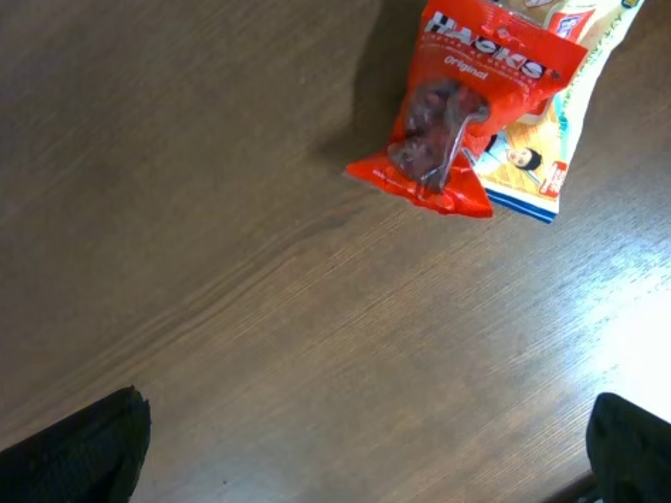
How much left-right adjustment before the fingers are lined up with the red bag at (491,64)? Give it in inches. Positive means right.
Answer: 3.2
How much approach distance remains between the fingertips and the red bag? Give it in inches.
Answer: 10.1
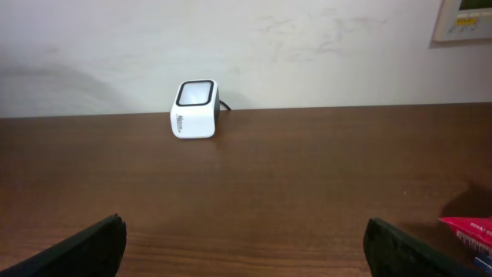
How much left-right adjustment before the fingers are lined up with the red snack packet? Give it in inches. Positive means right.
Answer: 8.1
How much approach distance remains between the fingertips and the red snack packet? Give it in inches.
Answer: 3.9
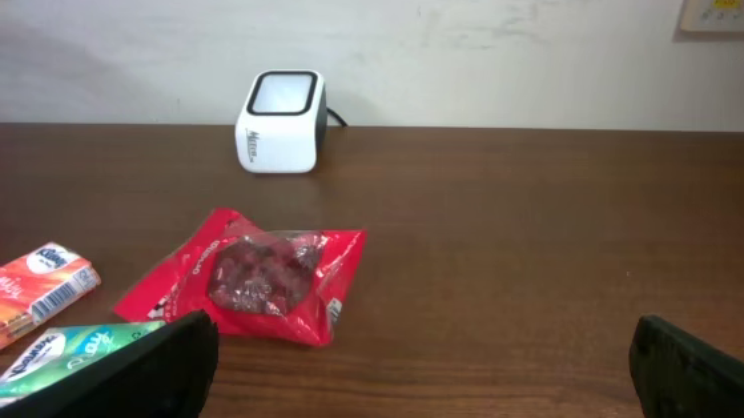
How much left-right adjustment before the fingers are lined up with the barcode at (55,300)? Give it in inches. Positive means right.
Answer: -10.5
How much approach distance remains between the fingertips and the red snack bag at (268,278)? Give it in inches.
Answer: 6.4
